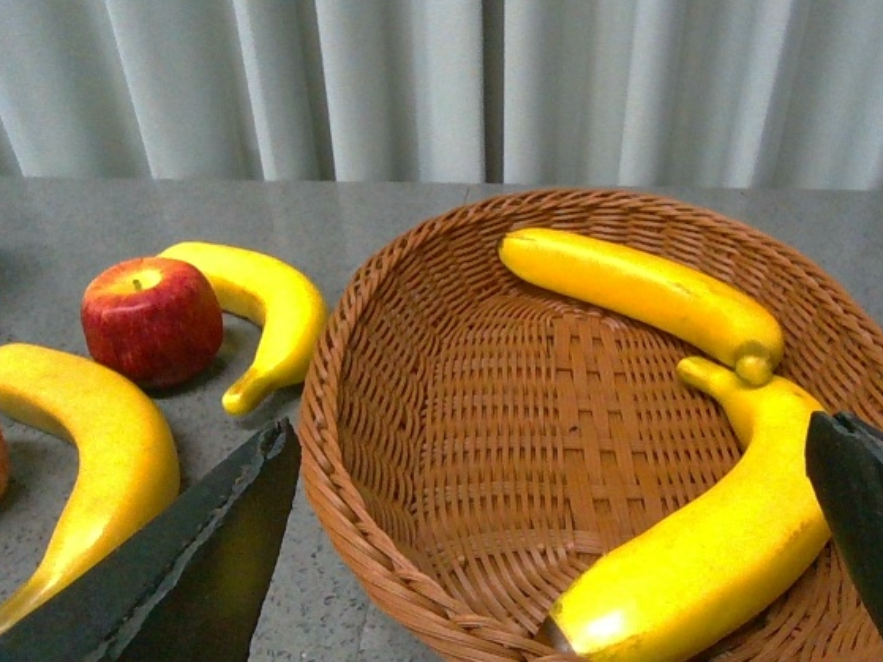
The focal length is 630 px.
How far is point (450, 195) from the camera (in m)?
0.625
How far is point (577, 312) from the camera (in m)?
0.407
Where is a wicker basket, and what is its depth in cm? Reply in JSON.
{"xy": [498, 428], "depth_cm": 31.7}
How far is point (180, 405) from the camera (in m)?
0.349
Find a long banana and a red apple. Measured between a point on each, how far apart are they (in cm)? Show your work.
Long banana: at (263, 289), depth ≈ 38.8 cm
Red apple: at (150, 307), depth ≈ 33.3 cm
Offset in the image plane ≈ 4.2 cm
Depth offset = 38.8 - 33.3 = 5.5 cm
Total distance = √(offset in the image plane² + depth offset²) = √(4.2² + 5.5²) = 6.9 cm
